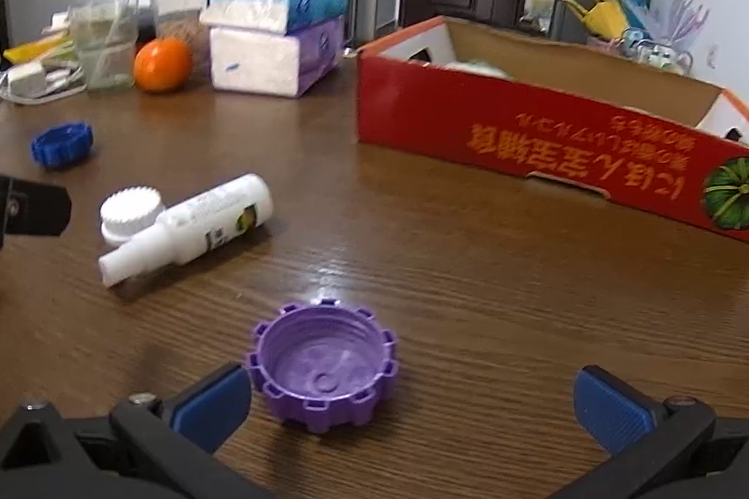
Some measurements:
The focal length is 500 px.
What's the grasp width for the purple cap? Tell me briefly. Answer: For the purple cap, the width is 5.3cm.
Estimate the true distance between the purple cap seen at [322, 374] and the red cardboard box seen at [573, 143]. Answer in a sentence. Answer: From the purple cap to the red cardboard box it is 23.2cm.
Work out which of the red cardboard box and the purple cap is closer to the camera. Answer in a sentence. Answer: Of the red cardboard box and the purple cap, the camera is closer to the purple cap.
